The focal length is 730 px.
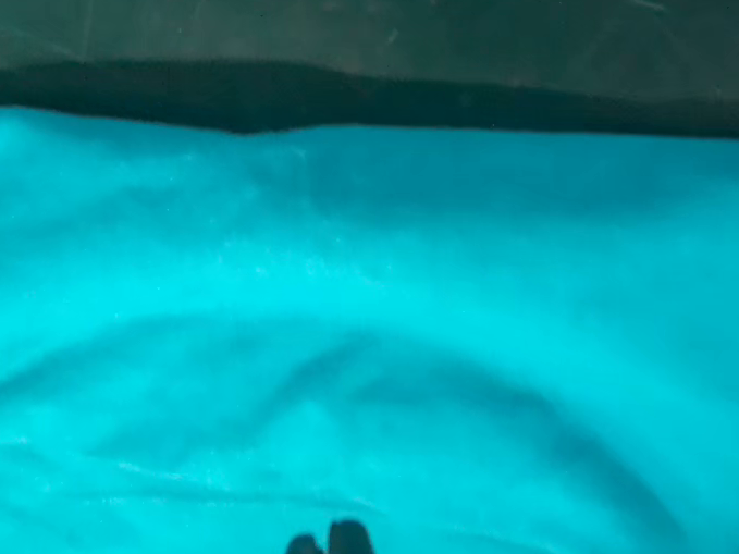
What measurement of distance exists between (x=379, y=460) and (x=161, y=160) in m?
0.080

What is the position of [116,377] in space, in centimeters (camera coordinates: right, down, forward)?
(-6.1, 2.1, 17.4)

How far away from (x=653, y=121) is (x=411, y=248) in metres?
0.053

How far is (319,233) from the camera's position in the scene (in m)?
0.157

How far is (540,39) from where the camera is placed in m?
0.141

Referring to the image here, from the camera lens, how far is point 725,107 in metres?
0.143

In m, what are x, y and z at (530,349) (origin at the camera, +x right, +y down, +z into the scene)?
(0.033, 0.013, 0.162)

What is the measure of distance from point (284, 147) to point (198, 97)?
2.2 centimetres

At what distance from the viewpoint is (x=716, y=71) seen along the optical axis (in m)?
0.141

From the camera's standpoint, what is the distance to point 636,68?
0.142 meters

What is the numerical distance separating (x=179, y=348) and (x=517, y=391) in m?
0.076

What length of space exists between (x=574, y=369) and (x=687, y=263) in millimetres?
30

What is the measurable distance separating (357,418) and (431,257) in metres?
0.040

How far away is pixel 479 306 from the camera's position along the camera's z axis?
0.159 metres

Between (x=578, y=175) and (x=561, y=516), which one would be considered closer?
(x=578, y=175)

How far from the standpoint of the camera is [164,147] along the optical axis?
0.497 ft

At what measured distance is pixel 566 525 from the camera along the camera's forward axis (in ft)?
0.576

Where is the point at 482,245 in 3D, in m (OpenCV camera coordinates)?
(0.023, -0.007, 0.154)

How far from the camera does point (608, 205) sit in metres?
0.149

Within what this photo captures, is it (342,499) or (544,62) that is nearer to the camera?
(544,62)
